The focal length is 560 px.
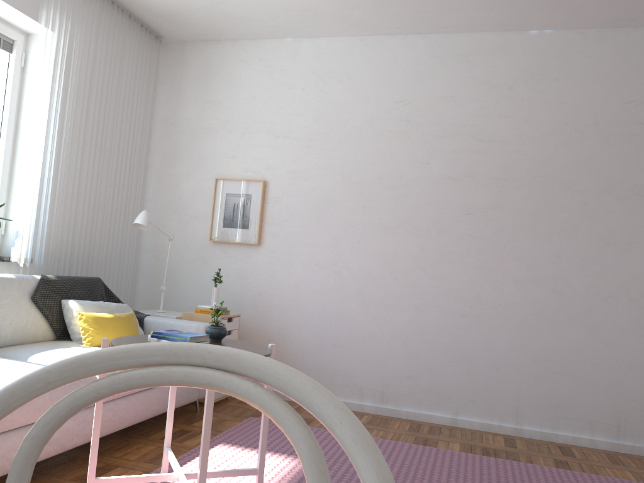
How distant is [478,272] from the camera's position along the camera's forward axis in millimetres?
4048

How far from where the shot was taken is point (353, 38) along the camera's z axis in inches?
174

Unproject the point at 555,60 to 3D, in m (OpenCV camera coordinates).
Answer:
(1.68, -1.37, 4.01)

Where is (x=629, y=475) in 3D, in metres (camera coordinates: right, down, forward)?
(1.78, 1.30, 3.23)

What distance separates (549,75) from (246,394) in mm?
4179

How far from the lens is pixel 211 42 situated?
188 inches

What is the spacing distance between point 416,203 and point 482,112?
816 millimetres

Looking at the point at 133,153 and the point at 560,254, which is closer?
the point at 560,254

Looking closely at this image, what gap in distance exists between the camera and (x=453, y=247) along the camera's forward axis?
162 inches

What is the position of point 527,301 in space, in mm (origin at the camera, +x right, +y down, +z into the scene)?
(1458, 356, 3947)

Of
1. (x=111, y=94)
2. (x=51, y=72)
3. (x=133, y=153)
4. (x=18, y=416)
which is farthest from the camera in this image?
(x=133, y=153)

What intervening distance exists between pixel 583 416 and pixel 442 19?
2.95 m

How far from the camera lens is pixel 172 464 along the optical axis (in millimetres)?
2309

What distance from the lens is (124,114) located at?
437 cm

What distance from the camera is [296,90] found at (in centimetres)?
453

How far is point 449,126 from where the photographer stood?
4.17 m

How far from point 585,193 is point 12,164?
12.9 feet

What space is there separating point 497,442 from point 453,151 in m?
2.07

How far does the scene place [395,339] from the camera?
4178 millimetres

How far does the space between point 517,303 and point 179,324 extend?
2356mm

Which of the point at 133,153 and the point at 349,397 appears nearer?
the point at 349,397

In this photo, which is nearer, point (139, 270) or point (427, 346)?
point (427, 346)

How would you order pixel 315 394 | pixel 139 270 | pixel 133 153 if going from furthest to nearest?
pixel 139 270 → pixel 133 153 → pixel 315 394
